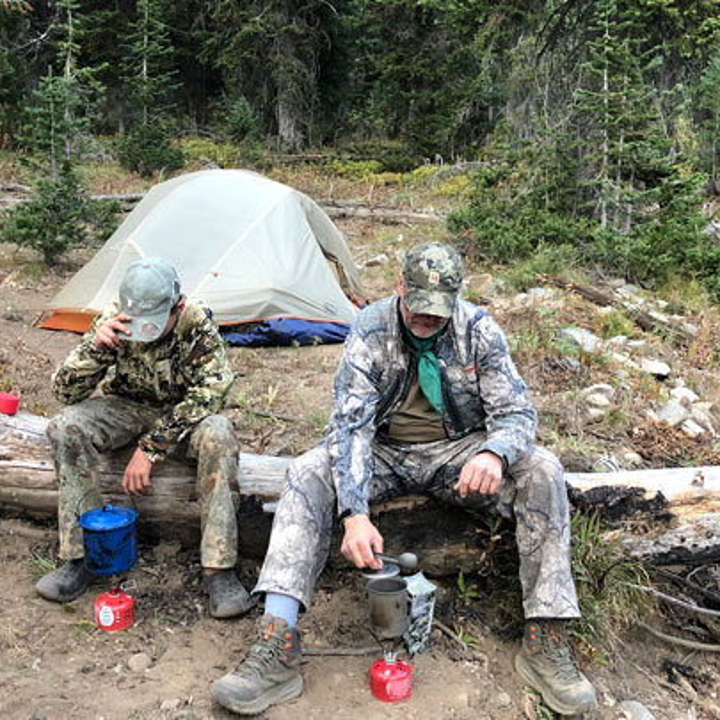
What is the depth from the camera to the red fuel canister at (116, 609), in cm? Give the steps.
Opposite edges: (114, 587), (114, 631)
Physical size parallel to the image plane ≈ 17.2 cm
Size in the image = 631 - 587 = 44 px
Focal length ≈ 800 px
Distance = focal length × physical size / size in the image = 800 × 17.2 / 44 = 312.7 cm
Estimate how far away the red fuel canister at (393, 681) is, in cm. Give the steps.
Opposite edges: (390, 652), (390, 703)
Physical size parallel to the image plane ≈ 17.4 cm
Size in the image = 703 - 652 = 51 px
Distance = focal length × physical size / size in the image = 800 × 17.4 / 51 = 272.9 cm
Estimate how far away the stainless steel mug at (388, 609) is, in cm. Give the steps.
Opposite edges: (388, 577), (388, 640)
Physical size parallel to the image plane ≈ 23.3 cm
Size in the image = 640 - 577 = 63 px
Distance = focal length × physical size / size in the image = 800 × 23.3 / 63 = 295.9 cm
